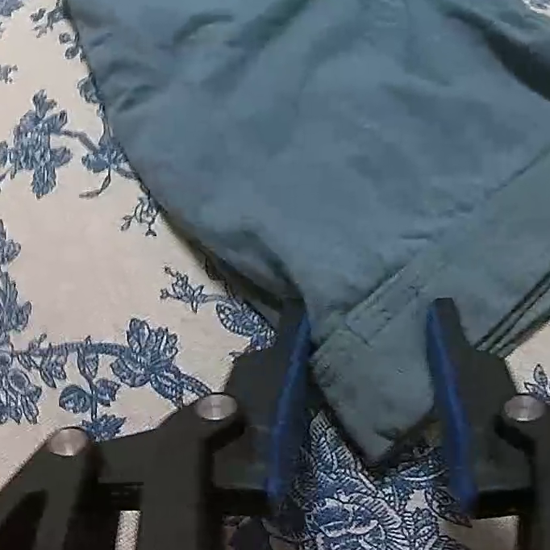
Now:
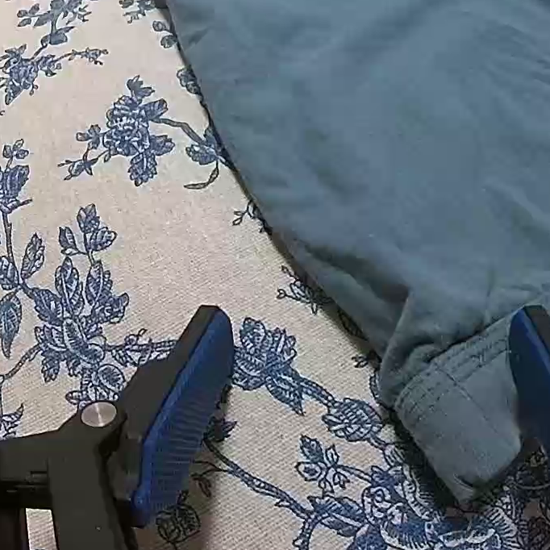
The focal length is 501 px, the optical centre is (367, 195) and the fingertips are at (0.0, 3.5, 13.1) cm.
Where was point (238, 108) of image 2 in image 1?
[136, 111]
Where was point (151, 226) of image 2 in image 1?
[50, 236]
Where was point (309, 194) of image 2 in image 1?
[204, 186]
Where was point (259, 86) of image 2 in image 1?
[158, 87]
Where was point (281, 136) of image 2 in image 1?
[178, 133]
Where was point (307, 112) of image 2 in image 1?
[205, 107]
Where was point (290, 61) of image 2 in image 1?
[190, 58]
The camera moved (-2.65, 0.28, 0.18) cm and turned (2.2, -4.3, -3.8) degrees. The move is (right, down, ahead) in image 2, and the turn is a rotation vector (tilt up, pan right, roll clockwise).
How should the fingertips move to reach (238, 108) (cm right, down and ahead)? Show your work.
Same point in image 1: (136, 111)
Lens distortion: too large to triangulate
Depth by eye ≈ 17.0 cm
Right of the camera ≈ -4.6 cm
Down from the camera ≈ -3.1 cm
Offset = (right, down, depth) - fingertips = (-4.6, -3.1, 17.0) - (0.0, 3.5, 13.1) = (-4.6, -6.6, 3.9) cm
Between the fingers? no
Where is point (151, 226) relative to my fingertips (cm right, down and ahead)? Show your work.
Same point in image 1: (50, 236)
Lens distortion: too large to triangulate
Depth by eye ≈ 14.3 cm
Right of the camera ≈ -6.6 cm
Down from the camera ≈ 0.9 cm
Offset = (right, down, depth) - fingertips = (-6.6, 0.9, 14.3) - (0.0, 3.5, 13.1) = (-6.6, -2.6, 1.2) cm
Between the fingers? no
